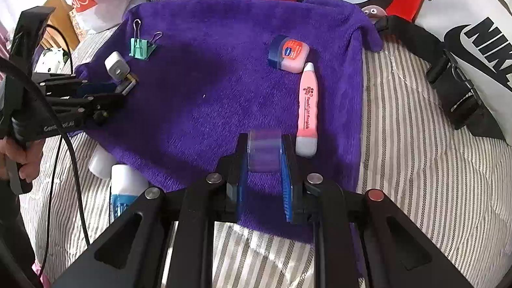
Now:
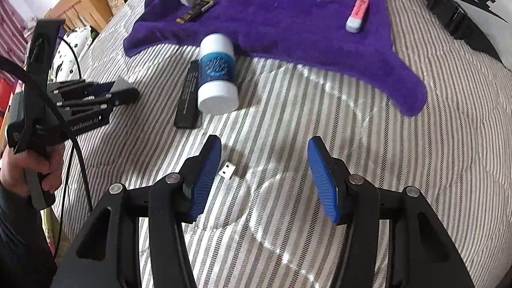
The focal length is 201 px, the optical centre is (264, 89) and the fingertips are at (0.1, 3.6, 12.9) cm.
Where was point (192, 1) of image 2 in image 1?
[119, 74]
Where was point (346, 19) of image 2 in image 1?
[295, 136]
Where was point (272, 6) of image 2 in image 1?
[201, 96]
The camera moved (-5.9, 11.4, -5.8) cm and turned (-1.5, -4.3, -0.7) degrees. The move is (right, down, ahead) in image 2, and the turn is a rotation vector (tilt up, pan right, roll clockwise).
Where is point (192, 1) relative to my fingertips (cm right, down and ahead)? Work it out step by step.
Match in image 1: (119, 74)
Lens distortion: too large to triangulate
Estimated depth: about 28.6 cm
Right of the camera: about -11.6 cm
Down from the camera: about -14.2 cm
Offset = (right, down, depth) - fingertips = (-11.6, -14.2, 28.6) - (0.1, 3.6, 12.9) = (-11.7, -17.8, 15.7) cm
Between the fingers? no
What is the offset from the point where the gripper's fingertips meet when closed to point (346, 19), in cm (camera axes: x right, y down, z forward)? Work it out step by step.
Match in image 1: (295, 136)
Lens distortion: too large to triangulate
Estimated depth: about 21.8 cm
Right of the camera: about 10.0 cm
Down from the camera: about -8.5 cm
Offset = (right, down, depth) - fingertips = (10.0, -8.5, 21.8) - (0.1, 3.6, 12.9) = (9.9, -12.1, 8.9) cm
Between the fingers? no
